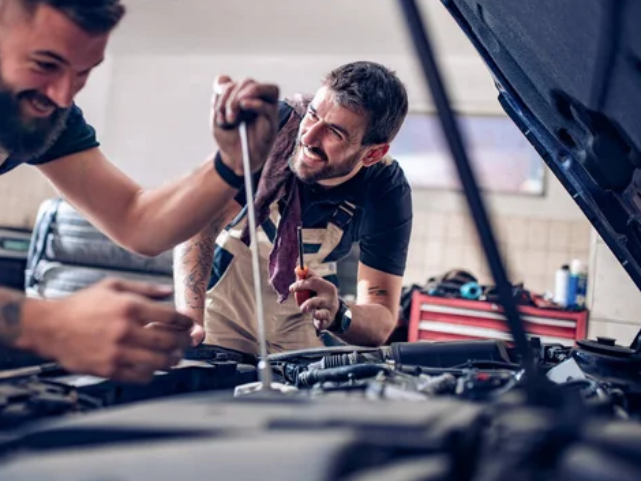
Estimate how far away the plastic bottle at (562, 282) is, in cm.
406.6
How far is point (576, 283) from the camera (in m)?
4.055
